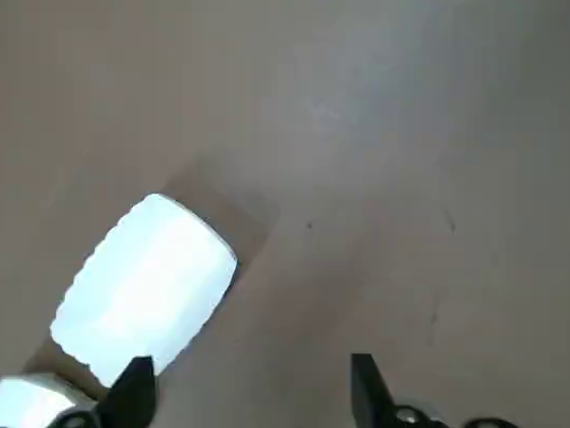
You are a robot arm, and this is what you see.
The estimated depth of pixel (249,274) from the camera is 308 mm.
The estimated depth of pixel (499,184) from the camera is 290 mm.
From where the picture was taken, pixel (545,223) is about 289 mm away.
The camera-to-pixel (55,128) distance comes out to 310 mm.
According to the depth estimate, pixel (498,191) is 290 mm from the camera.
